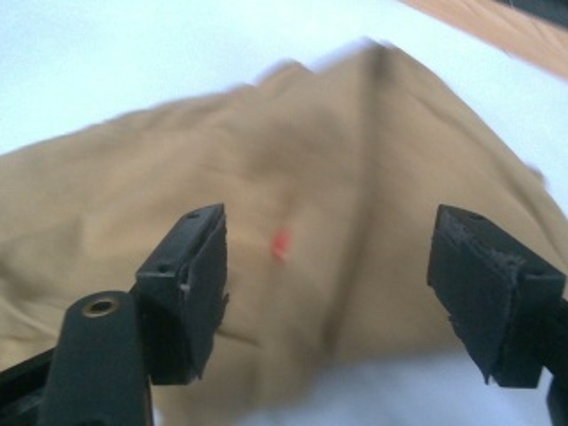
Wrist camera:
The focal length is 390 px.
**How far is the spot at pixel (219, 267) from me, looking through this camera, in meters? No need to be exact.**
0.10 meters

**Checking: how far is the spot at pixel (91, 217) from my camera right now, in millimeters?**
196 millimeters

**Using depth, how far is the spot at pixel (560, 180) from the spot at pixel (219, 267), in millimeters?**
206 millimeters

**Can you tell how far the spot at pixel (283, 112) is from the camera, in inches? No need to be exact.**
9 inches

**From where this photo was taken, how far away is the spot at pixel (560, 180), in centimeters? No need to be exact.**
21 centimeters

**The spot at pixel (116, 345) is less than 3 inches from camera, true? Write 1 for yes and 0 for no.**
1

